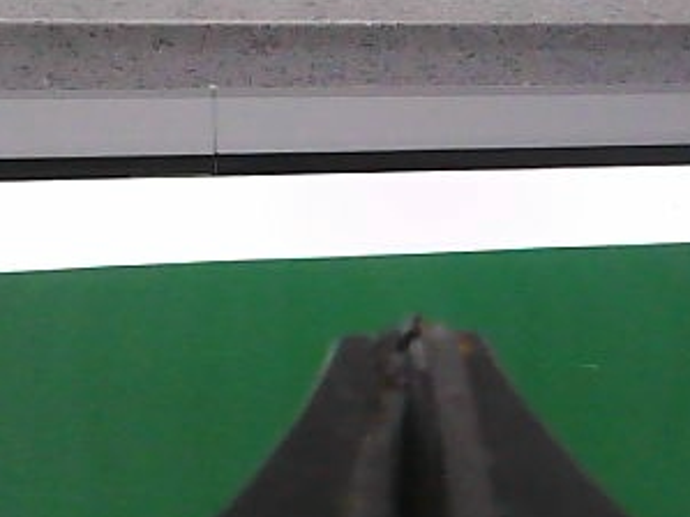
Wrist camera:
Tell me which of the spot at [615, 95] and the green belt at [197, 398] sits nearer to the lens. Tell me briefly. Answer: The green belt at [197, 398] is closest.
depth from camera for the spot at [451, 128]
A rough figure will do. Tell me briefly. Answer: Close to 63 cm.
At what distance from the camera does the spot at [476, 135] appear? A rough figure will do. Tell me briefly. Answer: Approximately 64 cm.
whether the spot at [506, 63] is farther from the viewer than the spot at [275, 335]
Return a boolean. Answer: true
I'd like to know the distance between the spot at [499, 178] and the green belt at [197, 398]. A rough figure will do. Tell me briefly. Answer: Somewhere around 29 cm.
